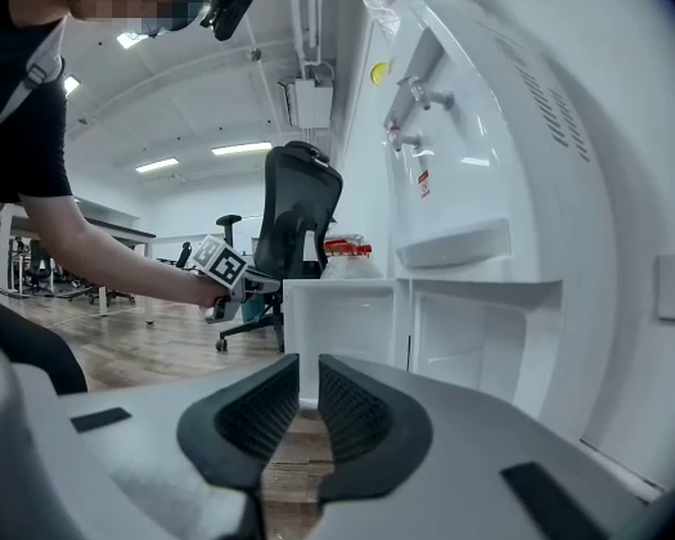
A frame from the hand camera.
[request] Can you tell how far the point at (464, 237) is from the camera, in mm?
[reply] I'd say 176 mm.
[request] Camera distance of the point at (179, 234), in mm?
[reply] The depth is 3813 mm.
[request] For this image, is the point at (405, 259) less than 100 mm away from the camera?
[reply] No.
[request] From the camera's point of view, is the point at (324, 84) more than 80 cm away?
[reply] Yes.
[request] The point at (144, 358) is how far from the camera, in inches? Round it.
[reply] The point at (144, 358) sits about 25 in away.
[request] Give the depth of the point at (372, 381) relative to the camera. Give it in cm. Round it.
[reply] It's 8 cm away.
